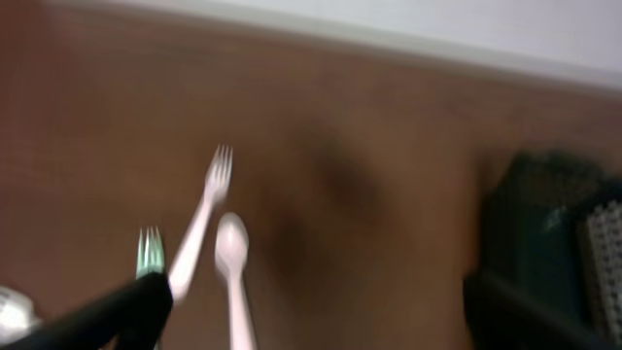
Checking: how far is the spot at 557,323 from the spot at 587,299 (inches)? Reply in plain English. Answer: Measured point to point, the spot at 557,323 and the spot at 587,299 are 13.9 in apart.
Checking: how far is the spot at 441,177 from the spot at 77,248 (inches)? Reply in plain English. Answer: Measured point to point, the spot at 441,177 and the spot at 77,248 are 16.3 in apart.
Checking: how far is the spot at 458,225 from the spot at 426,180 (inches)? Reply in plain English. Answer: Measured point to point, the spot at 458,225 and the spot at 426,180 are 2.5 in apart.
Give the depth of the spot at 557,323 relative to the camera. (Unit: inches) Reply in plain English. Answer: The z-distance from the camera to the spot at 557,323 is 2.4 in.
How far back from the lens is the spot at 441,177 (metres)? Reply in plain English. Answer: The spot at 441,177 appears at a camera distance of 0.389 m.
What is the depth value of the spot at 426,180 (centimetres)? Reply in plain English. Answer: The z-distance from the camera to the spot at 426,180 is 38.6 cm.
